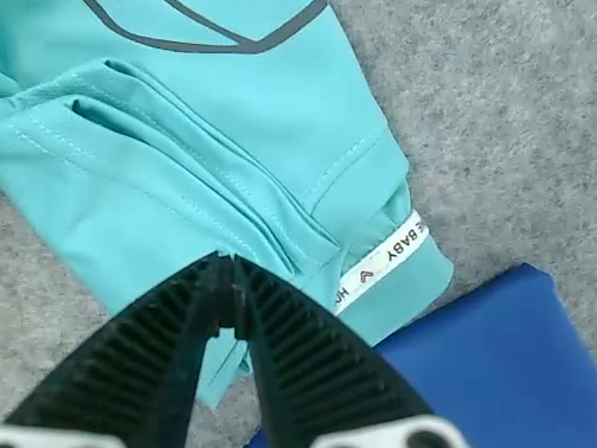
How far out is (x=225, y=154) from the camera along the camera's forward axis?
7.27 inches

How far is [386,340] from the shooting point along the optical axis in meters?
0.239

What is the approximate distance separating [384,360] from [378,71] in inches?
4.98

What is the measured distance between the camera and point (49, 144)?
173 millimetres

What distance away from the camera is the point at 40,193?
0.184 metres

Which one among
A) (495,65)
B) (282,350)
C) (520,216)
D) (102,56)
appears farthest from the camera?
(520,216)

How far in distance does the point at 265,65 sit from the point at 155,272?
85 millimetres

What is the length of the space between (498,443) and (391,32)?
189 mm

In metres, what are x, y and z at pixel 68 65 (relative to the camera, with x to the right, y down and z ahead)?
(-0.078, -0.053, 0.176)

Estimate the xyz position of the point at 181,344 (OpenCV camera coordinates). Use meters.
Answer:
(-0.022, 0.022, 0.100)

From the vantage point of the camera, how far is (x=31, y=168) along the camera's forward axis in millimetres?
180

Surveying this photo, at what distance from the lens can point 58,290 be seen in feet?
0.703

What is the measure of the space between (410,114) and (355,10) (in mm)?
43

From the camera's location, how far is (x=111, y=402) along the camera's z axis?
0.086 metres

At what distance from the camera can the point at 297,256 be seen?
0.639 ft

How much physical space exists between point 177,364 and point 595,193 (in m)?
0.197

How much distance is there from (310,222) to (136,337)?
0.099 m

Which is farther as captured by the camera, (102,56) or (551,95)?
(551,95)

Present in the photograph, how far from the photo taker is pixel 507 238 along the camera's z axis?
230mm

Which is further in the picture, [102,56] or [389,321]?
[389,321]

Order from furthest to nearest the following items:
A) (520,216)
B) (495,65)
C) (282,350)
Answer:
(520,216)
(495,65)
(282,350)

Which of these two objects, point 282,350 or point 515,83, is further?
point 515,83

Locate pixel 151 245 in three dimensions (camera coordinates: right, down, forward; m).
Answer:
(-0.054, 0.008, 0.194)
